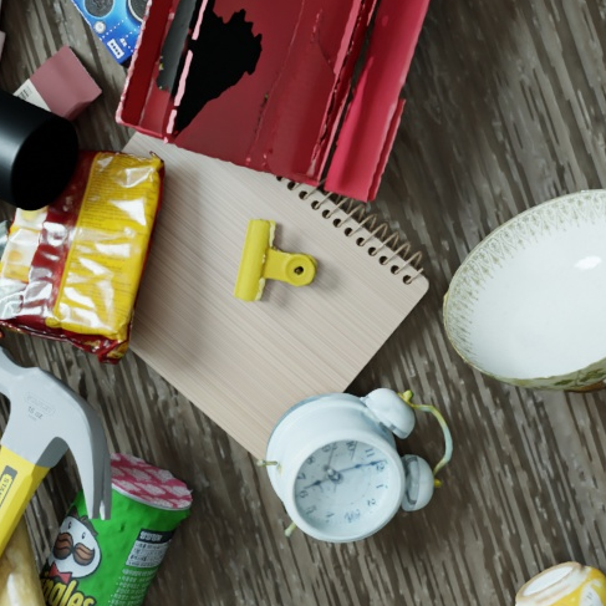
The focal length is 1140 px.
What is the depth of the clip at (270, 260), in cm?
71.6
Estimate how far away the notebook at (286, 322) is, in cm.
74.2
